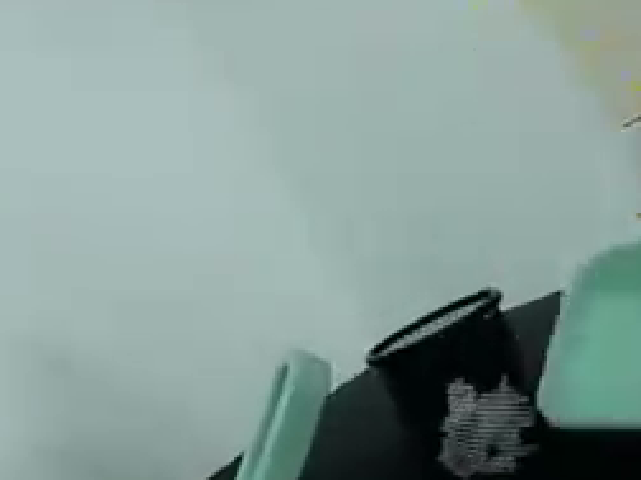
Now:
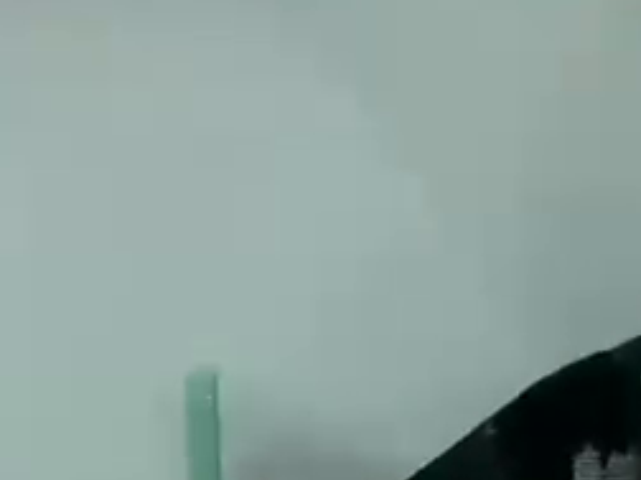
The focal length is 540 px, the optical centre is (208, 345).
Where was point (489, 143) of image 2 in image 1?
[351, 127]
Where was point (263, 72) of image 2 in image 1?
[134, 40]
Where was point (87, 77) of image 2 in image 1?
out of view
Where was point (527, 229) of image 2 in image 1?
[380, 212]
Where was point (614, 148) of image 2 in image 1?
[477, 140]
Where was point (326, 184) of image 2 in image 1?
[183, 153]
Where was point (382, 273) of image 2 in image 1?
[232, 243]
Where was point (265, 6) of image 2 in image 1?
out of view
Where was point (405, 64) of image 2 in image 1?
[277, 47]
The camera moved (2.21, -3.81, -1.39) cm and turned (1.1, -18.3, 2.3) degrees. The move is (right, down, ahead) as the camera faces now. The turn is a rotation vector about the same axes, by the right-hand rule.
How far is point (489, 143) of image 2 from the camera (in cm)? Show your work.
Match in image 1: (351, 127)
Lens distortion: too large to triangulate
Estimated depth ≈ 68.0 cm
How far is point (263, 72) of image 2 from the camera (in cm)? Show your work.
Match in image 1: (134, 40)
Lens distortion: too large to triangulate
Estimated depth ≈ 83.1 cm
